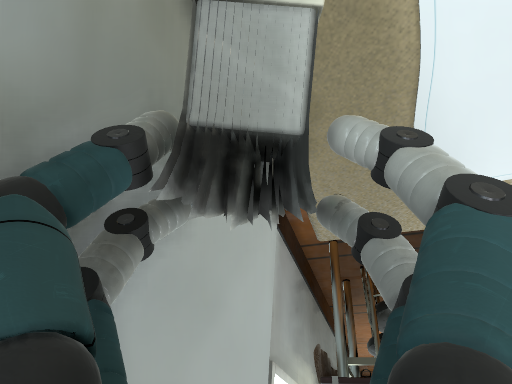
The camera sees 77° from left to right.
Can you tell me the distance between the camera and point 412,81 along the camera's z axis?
0.307 metres

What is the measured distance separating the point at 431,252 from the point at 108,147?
0.087 metres

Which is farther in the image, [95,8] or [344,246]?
[344,246]

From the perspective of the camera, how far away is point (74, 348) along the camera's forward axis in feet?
0.152

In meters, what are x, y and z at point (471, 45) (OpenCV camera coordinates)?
(0.183, -0.125, 0.276)

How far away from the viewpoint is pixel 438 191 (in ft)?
0.267

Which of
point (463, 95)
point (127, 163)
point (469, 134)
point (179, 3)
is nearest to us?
point (127, 163)

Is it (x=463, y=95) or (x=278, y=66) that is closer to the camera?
(x=278, y=66)

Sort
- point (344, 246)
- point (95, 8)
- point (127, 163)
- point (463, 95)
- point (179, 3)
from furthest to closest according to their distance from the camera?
point (344, 246) → point (463, 95) → point (179, 3) → point (95, 8) → point (127, 163)

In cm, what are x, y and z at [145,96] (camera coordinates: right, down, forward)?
(-6.7, -5.8, 19.6)

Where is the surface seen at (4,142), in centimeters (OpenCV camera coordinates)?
(-8.8, -1.7, 11.3)

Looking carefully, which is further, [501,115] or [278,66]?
[501,115]

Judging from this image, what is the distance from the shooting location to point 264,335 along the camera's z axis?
31.6cm

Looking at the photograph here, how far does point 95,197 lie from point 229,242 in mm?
192

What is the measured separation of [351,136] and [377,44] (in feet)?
0.712

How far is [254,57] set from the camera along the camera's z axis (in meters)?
0.102

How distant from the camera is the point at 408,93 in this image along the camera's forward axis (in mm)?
317

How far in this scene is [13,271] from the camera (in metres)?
0.053

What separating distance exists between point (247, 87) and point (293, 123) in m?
0.018

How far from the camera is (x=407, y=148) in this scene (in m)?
0.097

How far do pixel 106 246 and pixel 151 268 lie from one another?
0.222 feet

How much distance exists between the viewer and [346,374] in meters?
1.397

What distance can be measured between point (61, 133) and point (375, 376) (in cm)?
14.3
